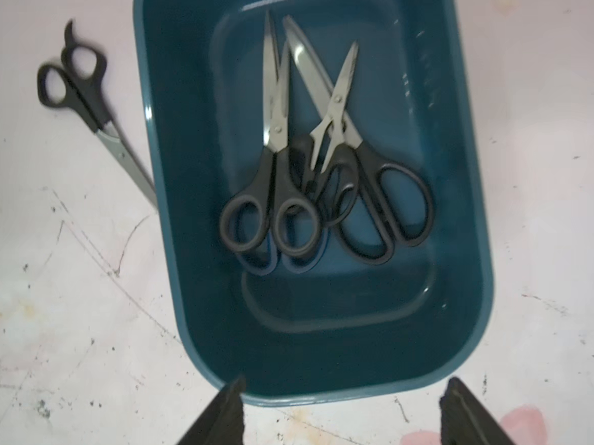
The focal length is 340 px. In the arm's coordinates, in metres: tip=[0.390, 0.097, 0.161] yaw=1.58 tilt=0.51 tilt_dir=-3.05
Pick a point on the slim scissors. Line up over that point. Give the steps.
Slim scissors: at (270, 194)
Where the gripper would land: (349, 296)
Offset right in the image ≈ -0.051 m
Offset up in the image ≈ 0.063 m
Image right, in the arm's axes = (cos(yaw), sin(yaw)) = (cos(1.58), sin(1.58)) = (-0.009, 1.000)
Image up, in the arm's axes = (-sin(yaw), cos(yaw)) = (-1.000, -0.009)
Move = offset right · image right + offset up · image up = -0.051 · (-0.009, 1.000) + 0.063 · (-1.000, -0.009) = (-0.063, -0.052) m
Target = tip + move = (0.390, 0.097) + (-0.063, -0.052) = (0.327, 0.045) m
Distance to move = √((-0.063)² + (-0.052)²) = 0.082 m
Lined up before moving (within 0.02 m)? 0.082 ≥ 0.02, so no
